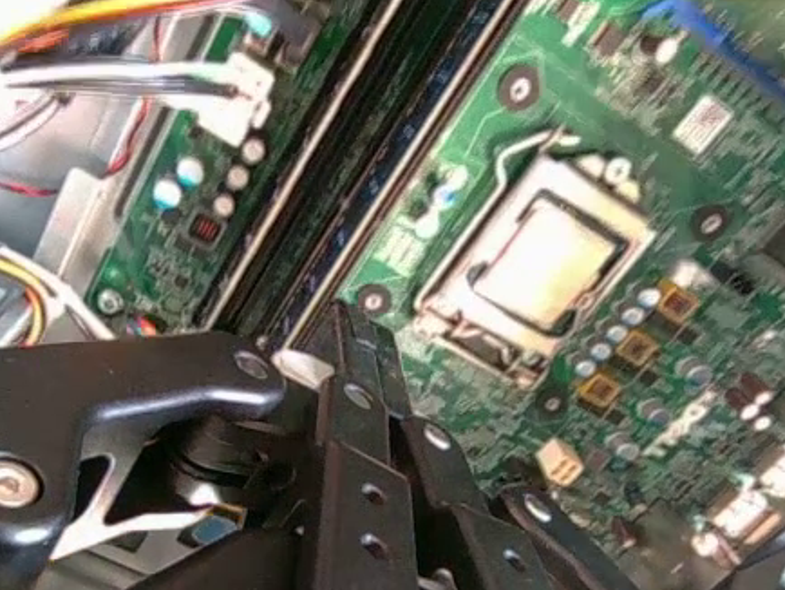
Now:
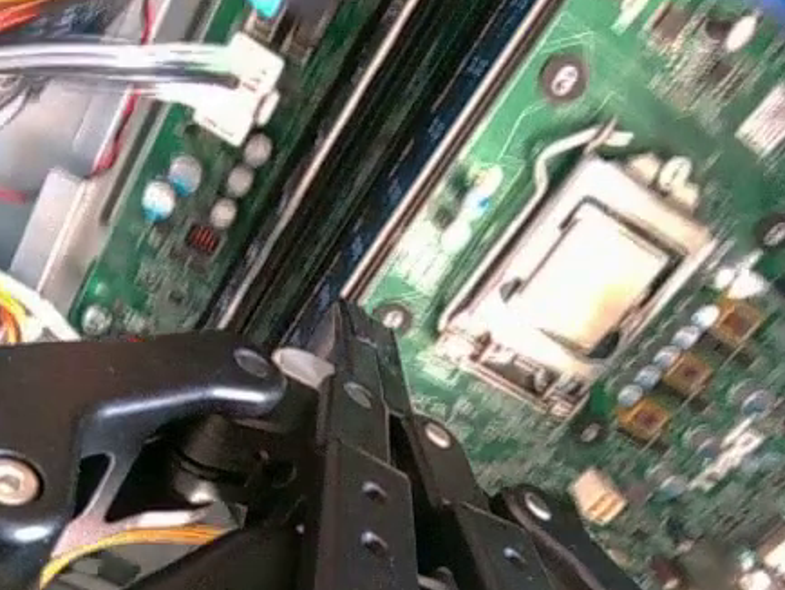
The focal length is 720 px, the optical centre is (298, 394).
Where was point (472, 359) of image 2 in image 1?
[445, 336]
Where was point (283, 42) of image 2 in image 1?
[274, 58]
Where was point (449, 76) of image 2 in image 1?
[420, 86]
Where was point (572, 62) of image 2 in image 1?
[526, 74]
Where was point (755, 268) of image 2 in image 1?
[693, 255]
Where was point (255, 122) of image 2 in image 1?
[251, 126]
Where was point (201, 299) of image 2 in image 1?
[203, 284]
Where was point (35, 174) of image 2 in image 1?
[59, 172]
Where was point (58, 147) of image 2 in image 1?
[80, 149]
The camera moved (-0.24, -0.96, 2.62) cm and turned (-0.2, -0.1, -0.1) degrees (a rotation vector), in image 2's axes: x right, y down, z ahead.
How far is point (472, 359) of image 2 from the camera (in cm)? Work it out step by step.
In image 1: (445, 336)
Lens distortion: small
Corrected for the turn = (445, 336) rotated by (0.2, 0.1, 0.1) degrees = (446, 334)
Disparity in x = 446 - 472 = -26 px
Pixels from centre = 446 - 298 = 148 px
Depth = (focal length * move right - pixels from centre * move ahead) / disparity = (720 * (-0.24) - 148 * 2.62) / (-26) = (-172.8 - 387.76) / (-26) = -560.56 / (-26) = 21.6 cm
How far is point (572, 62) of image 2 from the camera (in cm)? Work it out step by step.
In image 1: (526, 74)
Lens distortion: small
Corrected for the turn = (526, 74) rotated by (0.2, 0.1, 0.1) degrees = (528, 71)
Disparity in x = 528 - 572 = -44 px
Pixels from centre = 528 - 298 = 230 px
Depth = (focal length * move right - pixels from centre * move ahead) / disparity = (720 * (-0.24) - 230 * 2.62) / (-44) = (-172.8 - 602.6) / (-44) = -775.4 / (-44) = 17.6 cm
